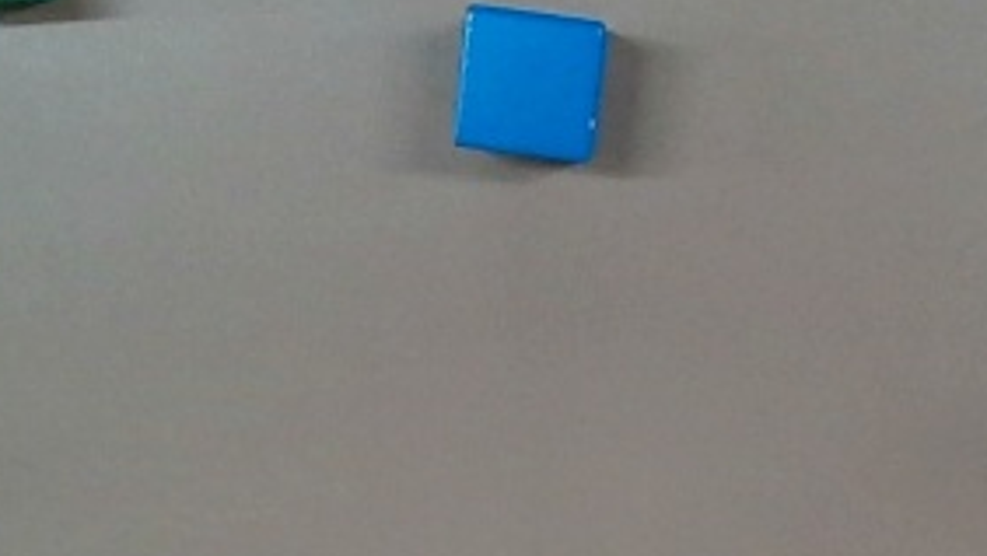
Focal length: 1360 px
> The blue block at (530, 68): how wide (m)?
around 0.050 m
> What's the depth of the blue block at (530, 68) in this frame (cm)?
around 48.0 cm
